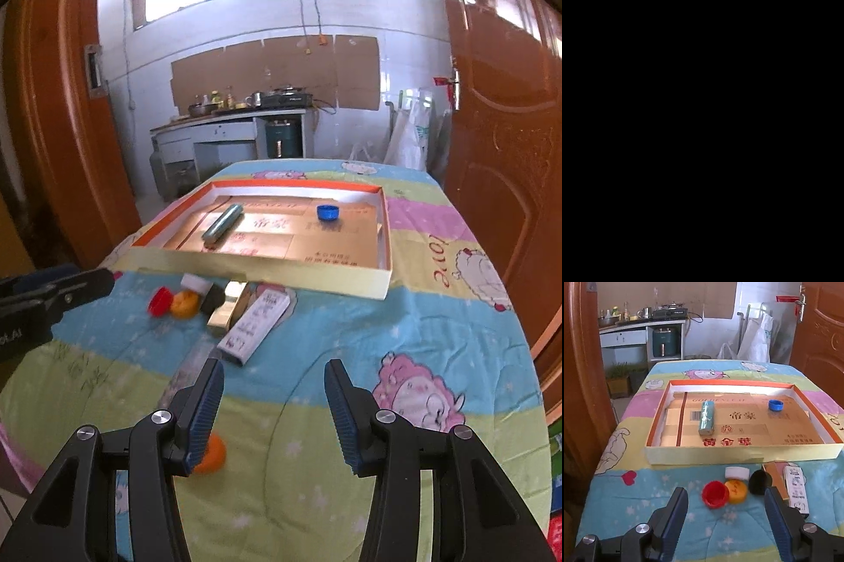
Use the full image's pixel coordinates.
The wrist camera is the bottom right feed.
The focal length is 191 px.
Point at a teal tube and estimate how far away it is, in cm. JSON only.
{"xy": [707, 417], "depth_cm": 31.8}
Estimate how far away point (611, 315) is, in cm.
148.3
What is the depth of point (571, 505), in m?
0.171
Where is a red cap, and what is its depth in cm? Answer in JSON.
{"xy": [714, 494], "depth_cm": 21.3}
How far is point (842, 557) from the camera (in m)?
0.061
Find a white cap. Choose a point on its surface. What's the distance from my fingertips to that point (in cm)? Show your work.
Where the fingertips would meet: pixel (727, 491), depth ≈ 13.1 cm
White cap: pixel (737, 473), depth ≈ 22.4 cm
Ahead = object depth - fingertip depth = 22.4 - 13.1 = 9.3 cm
Right of the fingertips ≈ 1.2 cm
Down from the fingertips ≈ 0.2 cm
Straight-line distance = √(ahead² + right² + down²) = √(9.3² + 1.2² + 0.2²) = 9.4 cm
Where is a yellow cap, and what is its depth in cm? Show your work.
Pixel: (736, 491)
Edges: (734, 479), (740, 503)
Size in pixels = √((740 - 734)² + (503 - 479)²) = 25 px
True size ≈ 3.0 cm
Distance = focal length · true size / size in pixels = 191 · 3.0 / 25 = 22.9 cm
